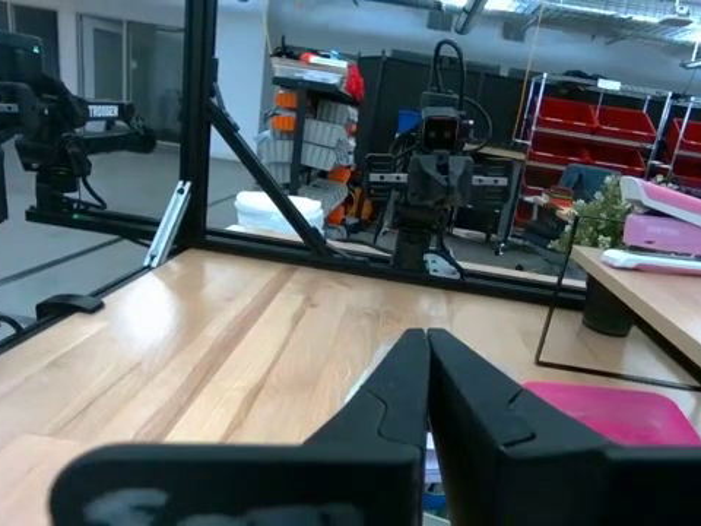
**Question:** Out of the surface at [295, 22] and the surface at [196, 215], which one is the farther away?
Options: the surface at [295, 22] | the surface at [196, 215]
**Answer:** the surface at [295, 22]

**Question:** What's the depth of the surface at [120, 119] in this frame?
Options: 287 mm | 861 mm | 497 mm | 165 mm
**Answer:** 861 mm

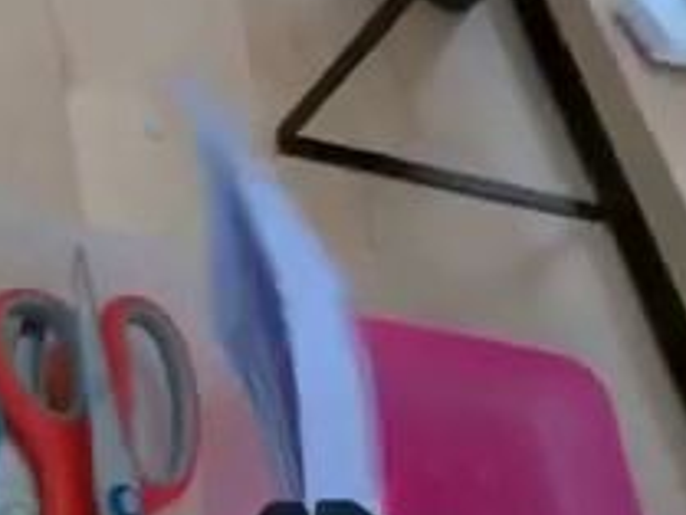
**Question:** Out of the surface at [641, 421] and the surface at [162, 359], which one is the farther away?
Options: the surface at [162, 359] | the surface at [641, 421]
**Answer:** the surface at [641, 421]

**Question:** What's the depth of the surface at [192, 47] in this frame?
Options: 269 mm | 157 mm | 459 mm
**Answer:** 459 mm

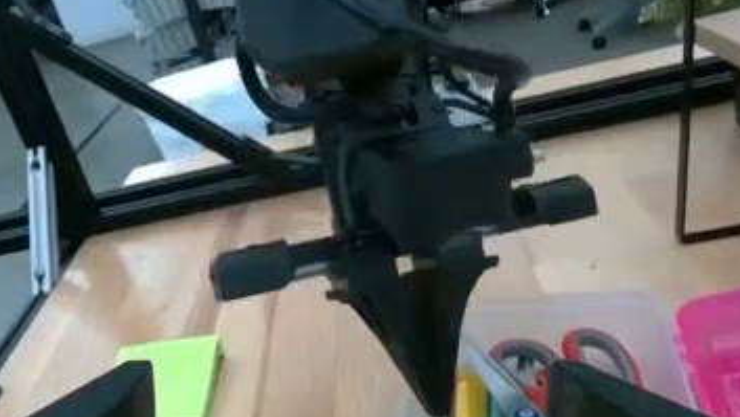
**Question:** Out of the surface at [116, 392] and the surface at [711, 288], which one is the farther away?
Options: the surface at [711, 288] | the surface at [116, 392]
**Answer:** the surface at [711, 288]

**Question:** What's the depth of the surface at [277, 156] in this frame?
Options: 698 mm | 438 mm
**Answer:** 698 mm

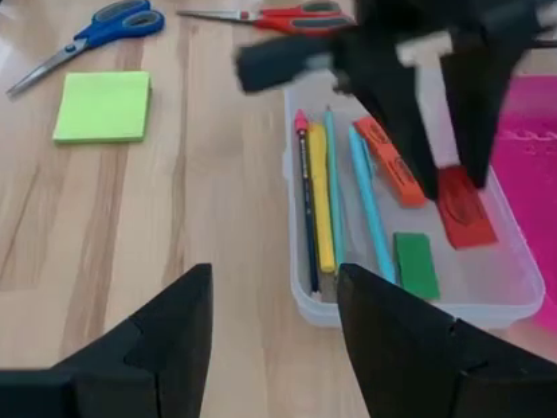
**Question:** Out of the surface at [179, 377] and the surface at [275, 34], which one is the farther away?
Options: the surface at [275, 34] | the surface at [179, 377]
**Answer:** the surface at [275, 34]

**Question:** What's the depth of the surface at [44, 128] in this frame?
Options: 359 mm | 130 mm | 256 mm | 183 mm
**Answer:** 359 mm

